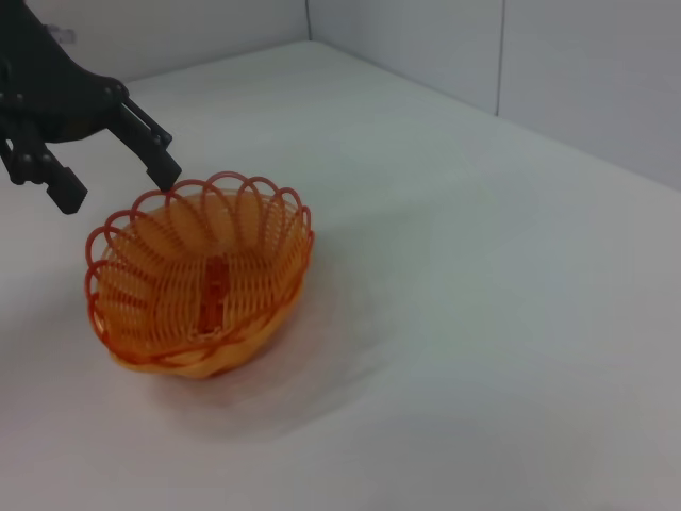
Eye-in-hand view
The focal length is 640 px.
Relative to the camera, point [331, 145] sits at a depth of 23.5 inches.
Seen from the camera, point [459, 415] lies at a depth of 12.4 inches.
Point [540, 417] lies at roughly 12.2 inches from the camera.
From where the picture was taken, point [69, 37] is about 29.4 inches away.
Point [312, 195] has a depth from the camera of 20.4 inches.
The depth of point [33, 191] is 22.5 inches.
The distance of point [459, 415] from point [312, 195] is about 10.0 inches.
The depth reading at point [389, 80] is 28.7 inches.
